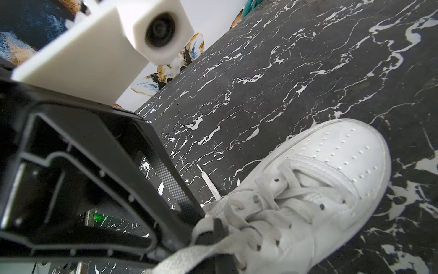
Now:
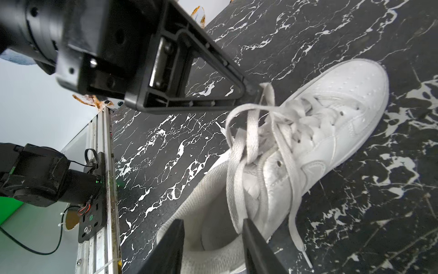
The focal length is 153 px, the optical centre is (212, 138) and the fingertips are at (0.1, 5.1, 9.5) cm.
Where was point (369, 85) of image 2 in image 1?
[363, 162]
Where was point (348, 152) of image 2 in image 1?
[337, 244]
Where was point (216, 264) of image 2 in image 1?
out of view
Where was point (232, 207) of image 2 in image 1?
out of view
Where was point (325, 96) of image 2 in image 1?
[307, 172]
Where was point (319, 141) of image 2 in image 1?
[290, 246]
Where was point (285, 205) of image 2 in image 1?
out of view
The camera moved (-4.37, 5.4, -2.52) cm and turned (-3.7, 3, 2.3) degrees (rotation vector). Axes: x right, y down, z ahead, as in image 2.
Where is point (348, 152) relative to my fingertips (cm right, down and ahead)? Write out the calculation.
In image 1: (337, 244)
Lens distortion: small
Corrected for the turn = (337, 244) rotated by (3.7, -3, -2.3) degrees = (323, 222)
Parallax in y = 222 - 152 = 70 px
Pixels from centre = 222 - 138 = 84 px
Depth = (focal length * move down - pixels from centre * move ahead) / parallax = (153 * 5.4 - 84 * (-2.52)) / 70 = (826.2 - (-211.68)) / 70 = 1037.88 / 70 = 14.8 cm
Right of the camera ~ 13.2 cm
Down from the camera ~ 1.2 cm
From the fingertips = (right, down, depth) - fingertips = (13.2, 1.2, 14.8) - (0.1, 5.1, 9.5) = (13.1, -3.9, 5.3) cm
Is that point where the fingertips would close? no
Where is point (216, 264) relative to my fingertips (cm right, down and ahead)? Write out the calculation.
In image 1: out of view, so can't triangulate
Estimated depth ~ 11.2 cm
Right of the camera ~ 0.3 cm
Down from the camera ~ 8.5 cm
From the fingertips = (right, down, depth) - fingertips = (0.3, 8.5, 11.2) - (0.1, 5.1, 9.5) = (0.2, 3.4, 1.7) cm
Is that point where the fingertips would close? no
